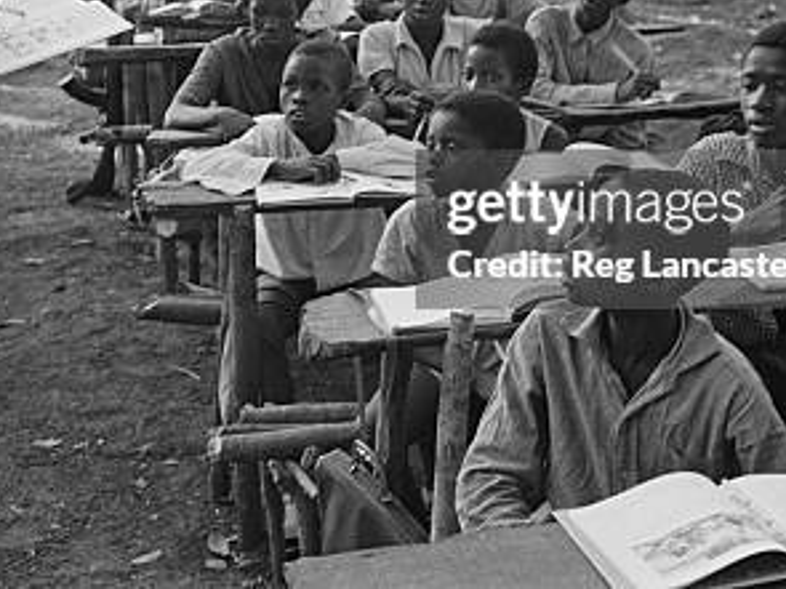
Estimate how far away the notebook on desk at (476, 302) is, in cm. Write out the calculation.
Edge pixels: (367, 313), (564, 291)
Physical size ≈ 38.3 cm
Apparent size = √((564 − 367)² + (313 − 291)²) = 198 px
Focal length ≈ 1730 px
Distance = focal length × physical size ÷ apparent size = 1730 × 38.3 ÷ 198 = 334.6 cm
